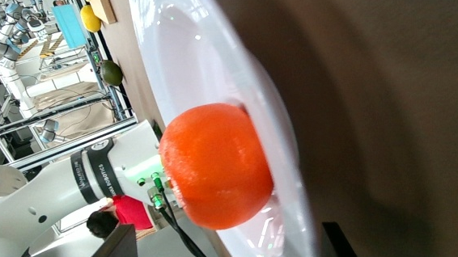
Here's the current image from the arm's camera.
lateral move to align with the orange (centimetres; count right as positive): -0.8
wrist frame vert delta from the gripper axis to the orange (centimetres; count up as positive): +3.7
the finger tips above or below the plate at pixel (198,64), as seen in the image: below
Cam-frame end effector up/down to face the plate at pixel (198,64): up
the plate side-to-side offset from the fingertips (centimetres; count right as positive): -2.4
